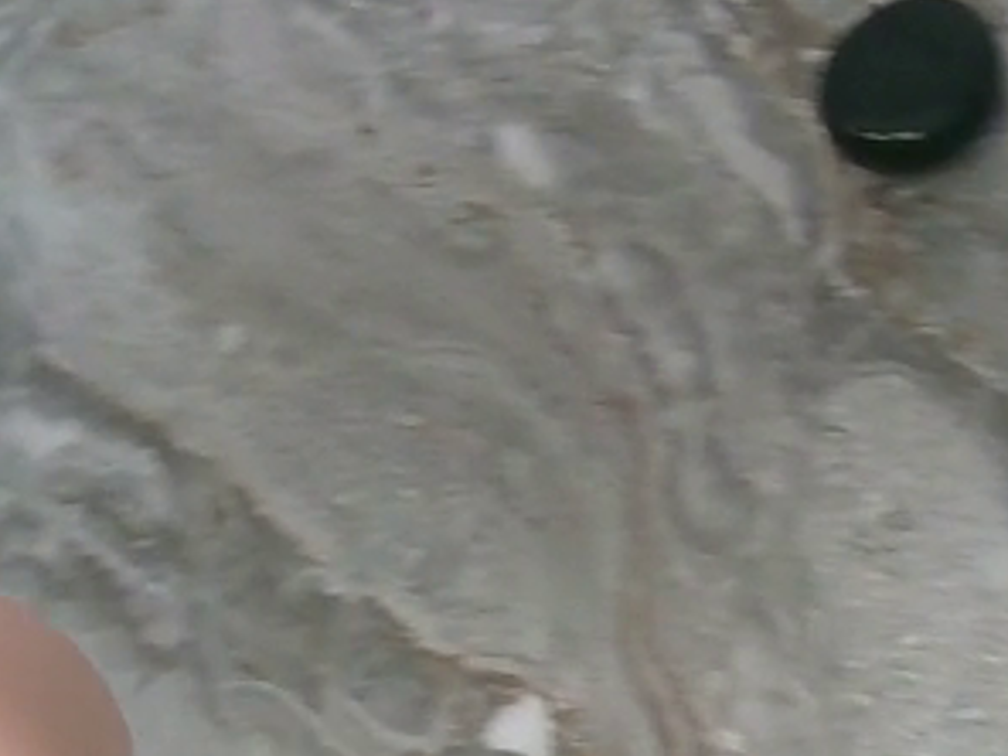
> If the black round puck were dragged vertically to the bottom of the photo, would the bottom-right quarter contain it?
Yes.
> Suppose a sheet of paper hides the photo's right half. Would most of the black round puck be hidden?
Yes.
